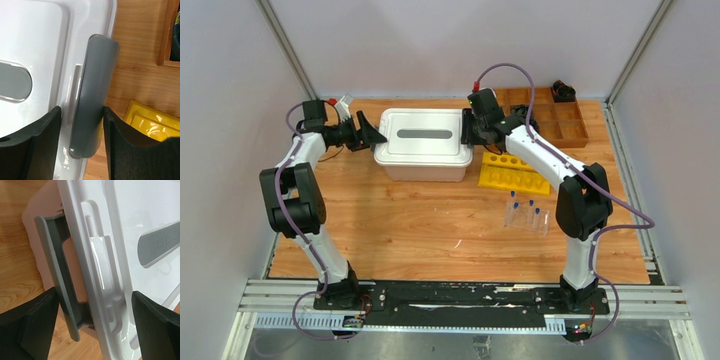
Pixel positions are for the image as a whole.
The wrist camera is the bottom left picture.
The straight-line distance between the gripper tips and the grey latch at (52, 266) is 5.0 centimeters.
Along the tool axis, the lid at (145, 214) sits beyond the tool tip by 7.4 centimeters.
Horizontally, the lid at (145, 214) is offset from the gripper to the right.
